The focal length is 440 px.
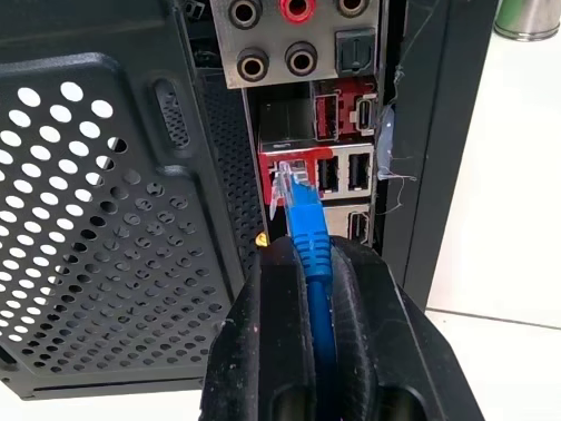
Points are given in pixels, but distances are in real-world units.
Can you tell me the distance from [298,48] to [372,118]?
1.06 inches

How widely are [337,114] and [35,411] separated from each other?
19.6cm

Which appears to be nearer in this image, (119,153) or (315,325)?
(315,325)

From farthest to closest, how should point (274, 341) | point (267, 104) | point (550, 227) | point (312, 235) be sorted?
point (550, 227)
point (267, 104)
point (312, 235)
point (274, 341)

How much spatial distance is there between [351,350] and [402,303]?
0.011m

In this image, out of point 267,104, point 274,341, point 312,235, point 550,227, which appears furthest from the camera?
point 550,227

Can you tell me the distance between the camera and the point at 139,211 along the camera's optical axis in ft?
0.417

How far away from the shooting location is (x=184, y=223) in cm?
13.2

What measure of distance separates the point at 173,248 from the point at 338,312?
0.252ft

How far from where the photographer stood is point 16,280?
0.480ft

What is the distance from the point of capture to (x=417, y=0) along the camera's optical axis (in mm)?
93

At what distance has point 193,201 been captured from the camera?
4.93 inches

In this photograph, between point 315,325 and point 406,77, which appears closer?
point 315,325

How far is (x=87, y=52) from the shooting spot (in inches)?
3.78

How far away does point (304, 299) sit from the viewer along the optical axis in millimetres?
71

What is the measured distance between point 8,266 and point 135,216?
0.051m

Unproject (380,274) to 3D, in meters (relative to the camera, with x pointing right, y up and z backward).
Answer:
(0.017, -0.011, -0.076)

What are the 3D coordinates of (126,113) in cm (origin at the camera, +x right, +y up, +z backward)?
(-3.7, 2.4, -10.5)

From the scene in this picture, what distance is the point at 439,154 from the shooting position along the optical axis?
0.394 feet

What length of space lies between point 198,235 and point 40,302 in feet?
0.229

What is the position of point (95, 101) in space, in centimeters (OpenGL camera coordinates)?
(-4.4, 2.6, -10.3)

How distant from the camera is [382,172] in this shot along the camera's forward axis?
0.406 ft

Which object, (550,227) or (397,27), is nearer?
(397,27)
